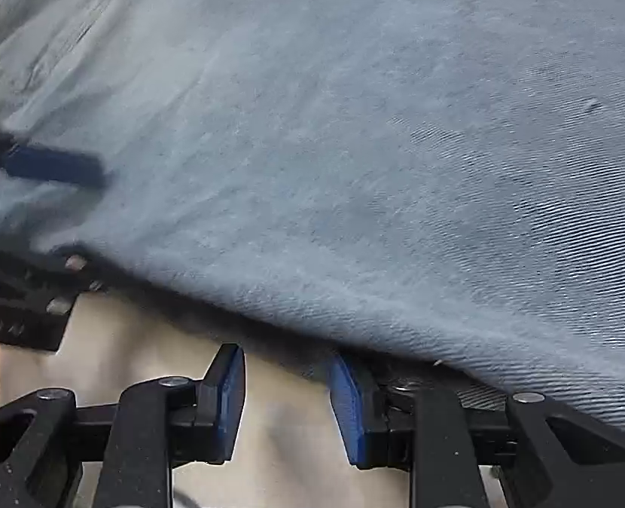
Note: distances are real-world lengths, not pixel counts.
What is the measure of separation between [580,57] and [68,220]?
0.820ft

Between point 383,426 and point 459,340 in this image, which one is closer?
point 383,426

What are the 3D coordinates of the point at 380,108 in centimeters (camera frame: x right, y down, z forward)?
(2.9, -6.1, 22.9)

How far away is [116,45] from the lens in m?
0.36

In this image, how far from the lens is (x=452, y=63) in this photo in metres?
0.22

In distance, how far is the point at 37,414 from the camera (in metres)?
0.08

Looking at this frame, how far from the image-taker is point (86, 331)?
0.775 ft

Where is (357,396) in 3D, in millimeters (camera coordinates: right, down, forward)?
(8, 27, 102)

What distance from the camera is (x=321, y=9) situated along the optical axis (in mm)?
288

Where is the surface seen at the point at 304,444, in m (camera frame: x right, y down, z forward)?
(-0.002, 0.060, 0.169)

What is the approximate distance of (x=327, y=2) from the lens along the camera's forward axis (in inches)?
11.30

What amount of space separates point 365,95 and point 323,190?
50 millimetres

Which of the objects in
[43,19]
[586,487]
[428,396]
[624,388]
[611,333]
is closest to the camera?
[586,487]

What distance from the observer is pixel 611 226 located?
0.16 metres

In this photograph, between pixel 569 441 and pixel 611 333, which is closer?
pixel 569 441

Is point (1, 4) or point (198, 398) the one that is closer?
point (198, 398)

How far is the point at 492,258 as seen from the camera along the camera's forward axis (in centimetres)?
17.5

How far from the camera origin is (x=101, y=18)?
38.3 cm

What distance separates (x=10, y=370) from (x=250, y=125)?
174mm

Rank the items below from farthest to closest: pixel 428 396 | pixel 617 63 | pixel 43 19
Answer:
pixel 43 19 > pixel 617 63 > pixel 428 396

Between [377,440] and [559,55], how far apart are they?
0.18 metres

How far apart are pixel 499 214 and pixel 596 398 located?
0.08 meters

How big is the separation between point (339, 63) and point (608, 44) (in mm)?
126
